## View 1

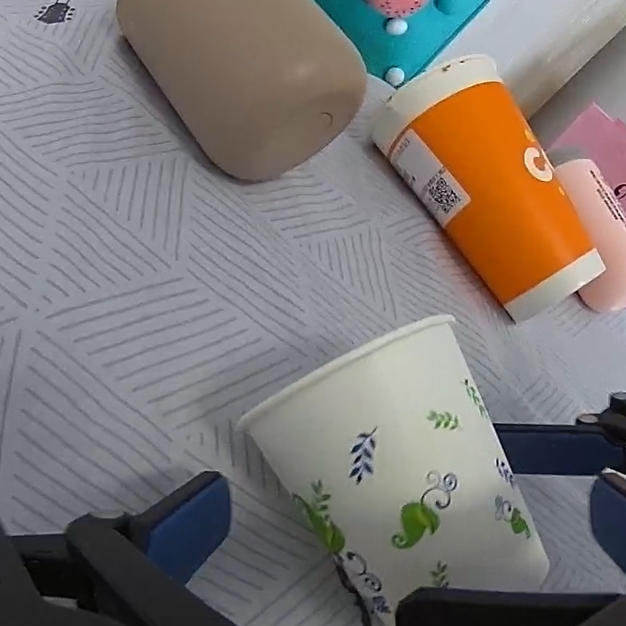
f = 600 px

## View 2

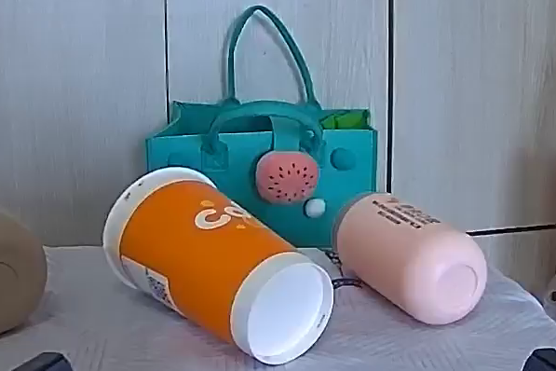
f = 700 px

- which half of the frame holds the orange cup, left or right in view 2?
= left
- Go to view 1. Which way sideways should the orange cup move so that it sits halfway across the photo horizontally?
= left
